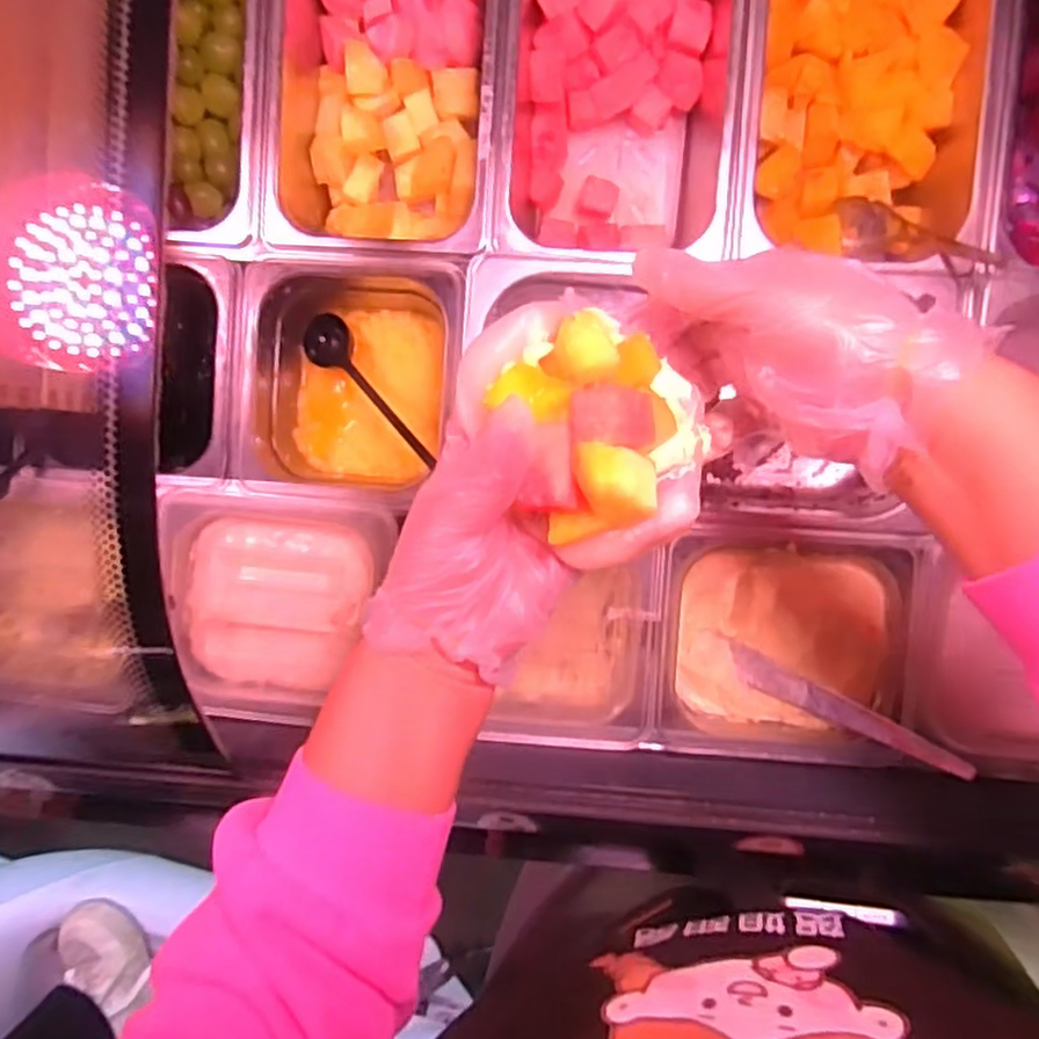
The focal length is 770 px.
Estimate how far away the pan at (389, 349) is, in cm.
57.8
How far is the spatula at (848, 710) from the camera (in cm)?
53.5
